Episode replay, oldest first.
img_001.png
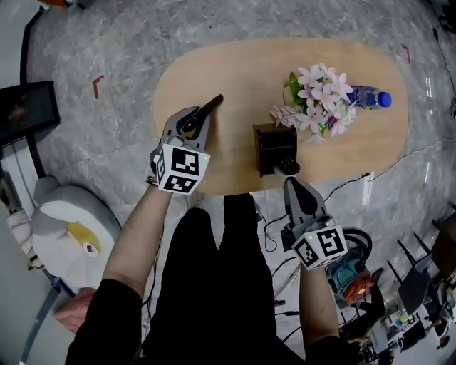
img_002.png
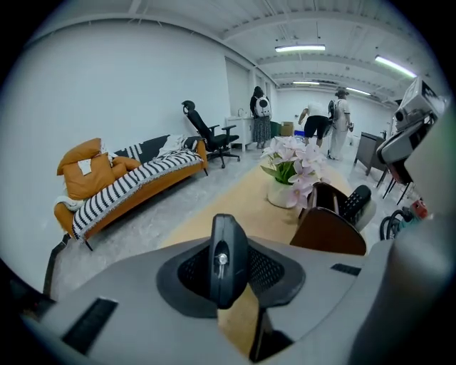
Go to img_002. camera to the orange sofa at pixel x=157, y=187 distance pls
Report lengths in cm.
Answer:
95
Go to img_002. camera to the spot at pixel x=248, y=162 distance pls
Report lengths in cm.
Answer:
188
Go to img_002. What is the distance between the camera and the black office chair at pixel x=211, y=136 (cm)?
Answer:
153
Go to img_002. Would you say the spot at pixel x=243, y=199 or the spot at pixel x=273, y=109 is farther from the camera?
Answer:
spot at pixel x=273, y=109
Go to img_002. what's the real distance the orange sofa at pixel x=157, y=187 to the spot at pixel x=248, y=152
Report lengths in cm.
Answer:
204
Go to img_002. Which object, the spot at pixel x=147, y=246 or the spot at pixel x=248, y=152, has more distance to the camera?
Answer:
spot at pixel x=248, y=152
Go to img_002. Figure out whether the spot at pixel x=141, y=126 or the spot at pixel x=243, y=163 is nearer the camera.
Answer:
spot at pixel x=141, y=126
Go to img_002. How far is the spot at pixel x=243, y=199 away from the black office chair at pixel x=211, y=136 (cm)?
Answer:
143
